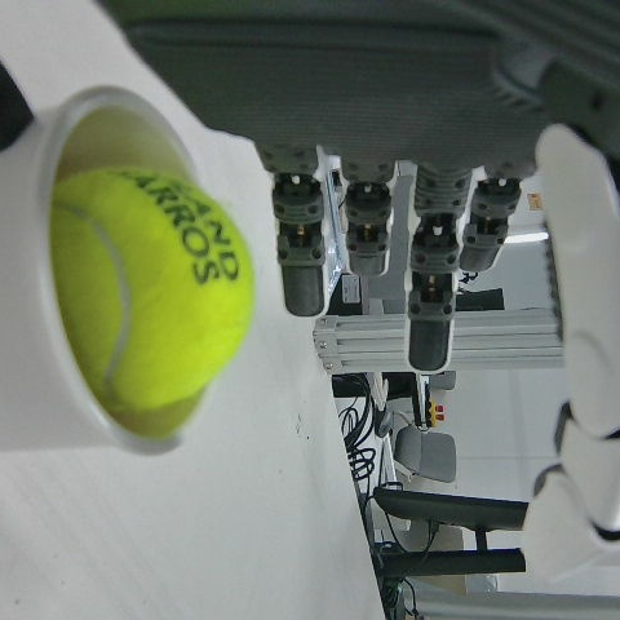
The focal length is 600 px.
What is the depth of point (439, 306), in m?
0.217
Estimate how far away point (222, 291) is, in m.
0.159
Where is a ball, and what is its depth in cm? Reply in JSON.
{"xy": [150, 258], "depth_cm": 14.7}
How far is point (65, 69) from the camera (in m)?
0.263
